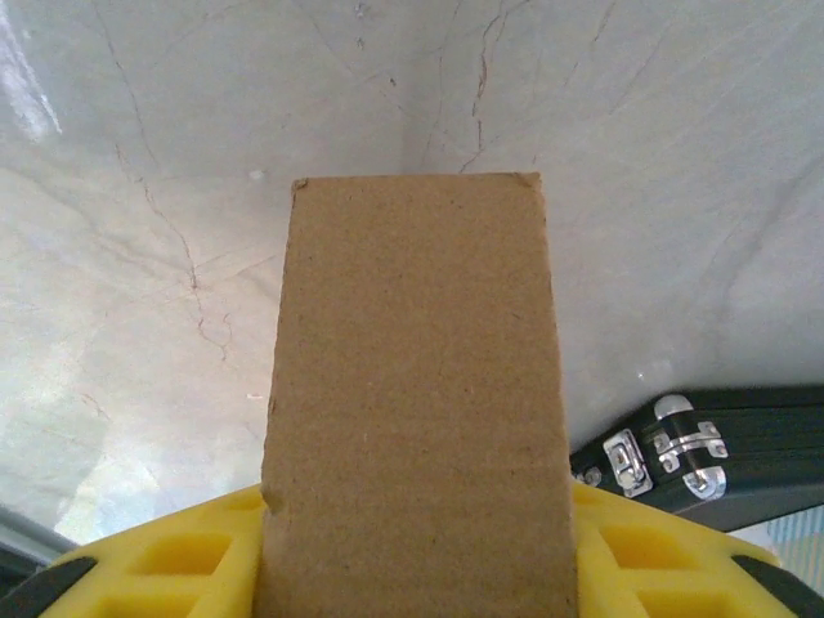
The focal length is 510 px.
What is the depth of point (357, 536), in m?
0.062
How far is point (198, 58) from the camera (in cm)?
10.8
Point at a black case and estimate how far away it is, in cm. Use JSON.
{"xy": [730, 460], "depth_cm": 29.5}
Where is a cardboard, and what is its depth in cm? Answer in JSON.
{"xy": [416, 464], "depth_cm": 6.5}
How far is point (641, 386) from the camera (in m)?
0.311
